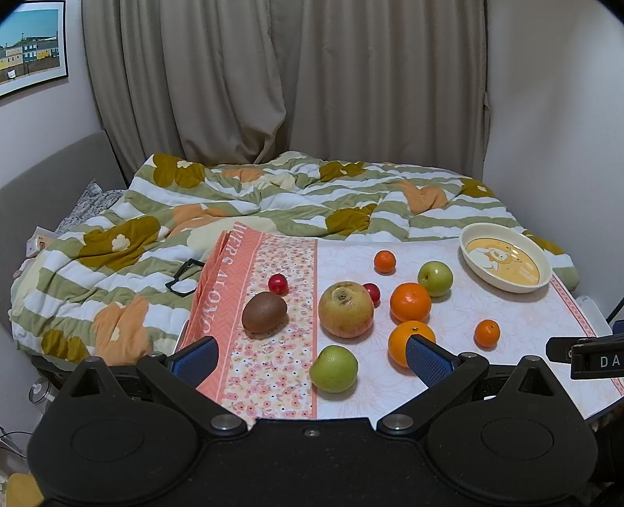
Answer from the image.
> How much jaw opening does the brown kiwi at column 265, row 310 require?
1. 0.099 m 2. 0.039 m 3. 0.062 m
3
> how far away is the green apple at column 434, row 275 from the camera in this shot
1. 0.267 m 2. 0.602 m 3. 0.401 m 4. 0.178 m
3
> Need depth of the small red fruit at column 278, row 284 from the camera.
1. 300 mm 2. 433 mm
2
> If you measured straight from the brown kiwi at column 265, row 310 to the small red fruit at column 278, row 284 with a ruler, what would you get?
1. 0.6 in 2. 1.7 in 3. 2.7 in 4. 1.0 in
3
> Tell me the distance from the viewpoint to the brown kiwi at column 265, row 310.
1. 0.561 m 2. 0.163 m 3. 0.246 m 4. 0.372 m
4
